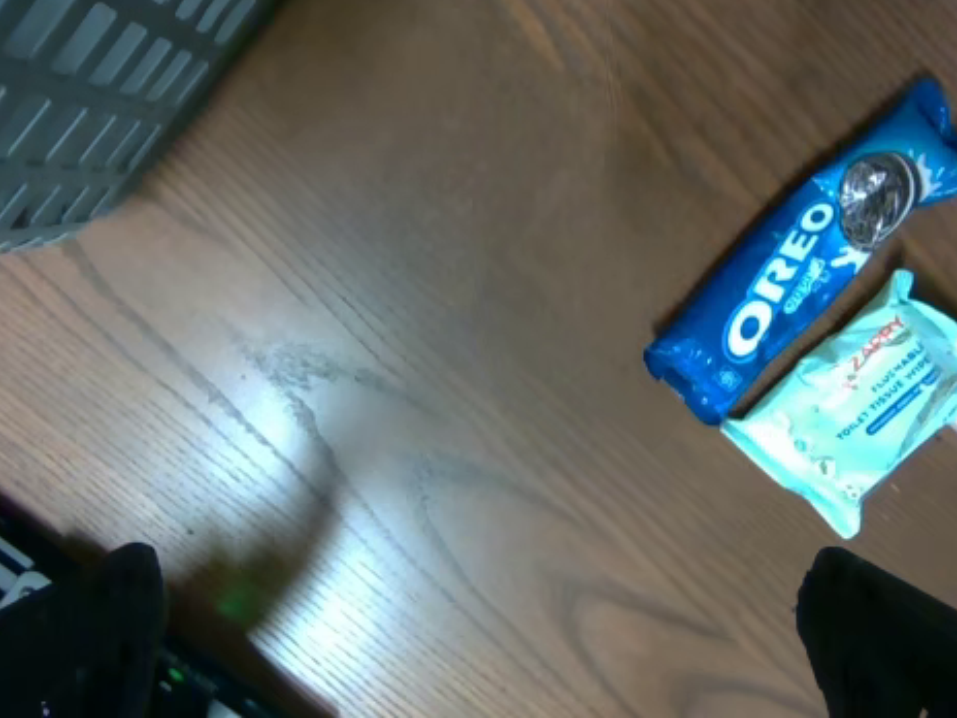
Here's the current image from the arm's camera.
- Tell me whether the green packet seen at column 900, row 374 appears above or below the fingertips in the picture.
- Above
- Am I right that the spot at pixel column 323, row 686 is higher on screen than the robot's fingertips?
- No
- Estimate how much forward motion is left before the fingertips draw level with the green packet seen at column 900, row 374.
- Approx. 8.4 inches
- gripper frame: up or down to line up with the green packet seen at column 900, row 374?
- Down
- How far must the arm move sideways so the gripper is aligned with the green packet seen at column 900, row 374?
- 8.1 inches to the right
